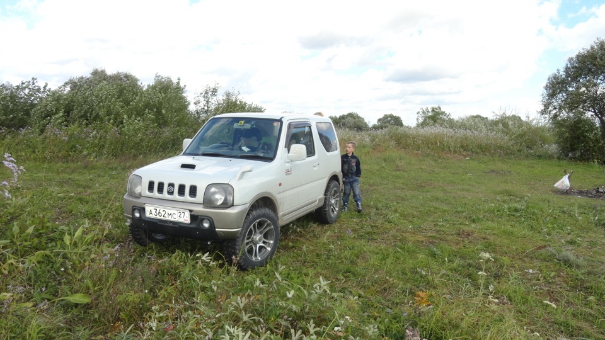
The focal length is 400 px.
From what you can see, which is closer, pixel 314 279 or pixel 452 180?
pixel 314 279

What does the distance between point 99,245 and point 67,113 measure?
11.2 meters

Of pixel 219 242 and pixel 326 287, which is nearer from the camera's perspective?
pixel 326 287

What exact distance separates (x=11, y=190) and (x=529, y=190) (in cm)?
1220

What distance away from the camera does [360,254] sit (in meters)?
5.19

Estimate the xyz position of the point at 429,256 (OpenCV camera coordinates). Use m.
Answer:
(1.67, 1.14, 5.21)

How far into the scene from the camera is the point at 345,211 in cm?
778

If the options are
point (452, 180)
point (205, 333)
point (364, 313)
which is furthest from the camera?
point (452, 180)

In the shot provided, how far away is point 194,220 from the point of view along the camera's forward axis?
4.11 meters

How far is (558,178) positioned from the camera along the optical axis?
1386 centimetres

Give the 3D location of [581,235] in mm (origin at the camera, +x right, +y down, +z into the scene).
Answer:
(4603, 1085, 6527)

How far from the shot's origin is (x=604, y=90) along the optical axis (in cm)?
1861

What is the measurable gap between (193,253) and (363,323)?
2021 millimetres

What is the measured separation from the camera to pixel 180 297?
139 inches

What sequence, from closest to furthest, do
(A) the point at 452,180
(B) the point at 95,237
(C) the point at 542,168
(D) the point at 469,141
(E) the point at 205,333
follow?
(E) the point at 205,333, (B) the point at 95,237, (A) the point at 452,180, (C) the point at 542,168, (D) the point at 469,141

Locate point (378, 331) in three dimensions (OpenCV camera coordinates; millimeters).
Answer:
(605, 1287, 3156)

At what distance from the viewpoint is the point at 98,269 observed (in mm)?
3516

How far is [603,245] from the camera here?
606 centimetres

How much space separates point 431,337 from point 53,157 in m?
11.2

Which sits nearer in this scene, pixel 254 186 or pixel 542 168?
pixel 254 186

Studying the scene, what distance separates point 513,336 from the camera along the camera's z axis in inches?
121

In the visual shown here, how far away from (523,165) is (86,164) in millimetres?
16484

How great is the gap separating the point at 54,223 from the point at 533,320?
17.6ft
